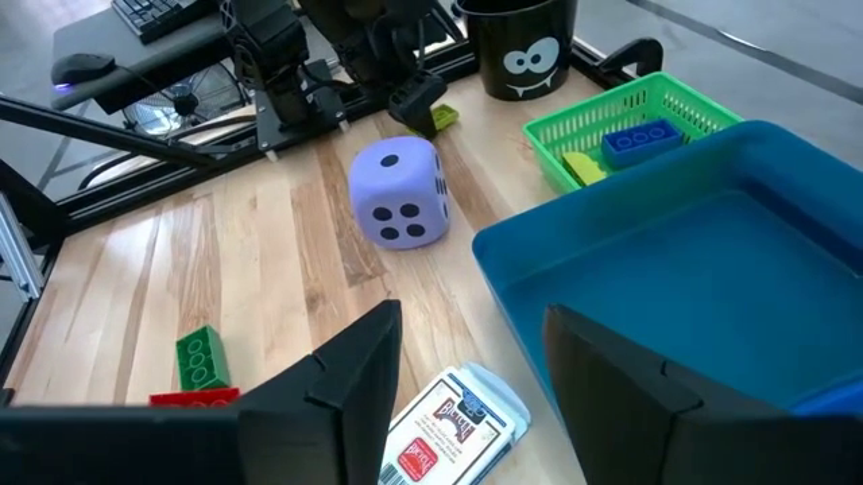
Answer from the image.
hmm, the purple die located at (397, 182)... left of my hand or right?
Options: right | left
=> left
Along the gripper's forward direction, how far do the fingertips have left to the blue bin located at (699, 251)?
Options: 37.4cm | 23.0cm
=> 23.0cm
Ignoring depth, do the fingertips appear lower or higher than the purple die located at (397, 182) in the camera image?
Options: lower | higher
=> lower
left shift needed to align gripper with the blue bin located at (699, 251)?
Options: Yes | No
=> No
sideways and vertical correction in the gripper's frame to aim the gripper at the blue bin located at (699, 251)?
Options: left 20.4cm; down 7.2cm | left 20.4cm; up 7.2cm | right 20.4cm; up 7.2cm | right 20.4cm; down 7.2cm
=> right 20.4cm; down 7.2cm
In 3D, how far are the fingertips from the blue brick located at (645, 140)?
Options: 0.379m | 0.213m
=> 0.379m
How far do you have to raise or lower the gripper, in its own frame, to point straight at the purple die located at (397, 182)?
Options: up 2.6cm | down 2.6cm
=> down 2.6cm
